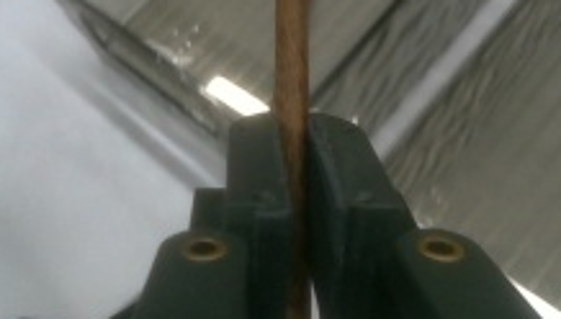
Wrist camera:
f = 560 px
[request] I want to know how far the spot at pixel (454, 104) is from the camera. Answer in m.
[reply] It's roughly 0.184 metres from the lens.
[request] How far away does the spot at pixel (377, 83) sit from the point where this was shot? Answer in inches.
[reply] I'd estimate 8.3 inches.
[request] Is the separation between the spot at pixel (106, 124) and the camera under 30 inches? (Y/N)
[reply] Y.
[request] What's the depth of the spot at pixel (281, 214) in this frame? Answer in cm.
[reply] 7.1 centimetres or so.
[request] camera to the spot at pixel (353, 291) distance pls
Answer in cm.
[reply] It's about 7.6 centimetres away.
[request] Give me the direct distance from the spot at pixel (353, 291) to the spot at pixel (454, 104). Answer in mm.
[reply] roughly 122 millimetres
